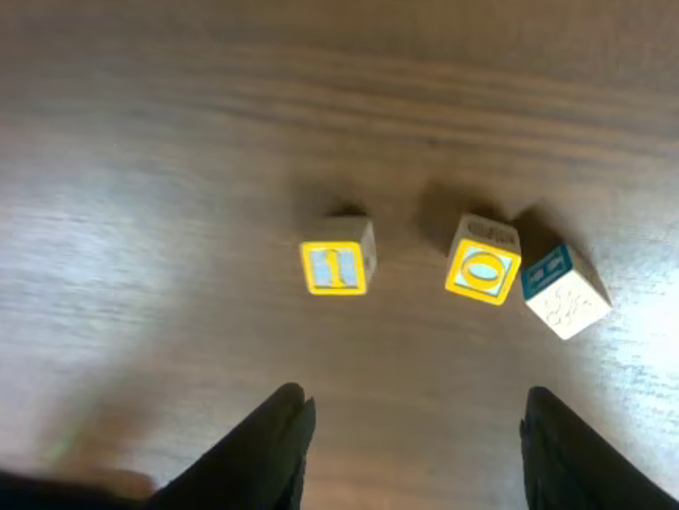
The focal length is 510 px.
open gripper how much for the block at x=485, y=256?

About 3.2 centimetres, judging by the image.

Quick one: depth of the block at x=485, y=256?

24.0 centimetres.

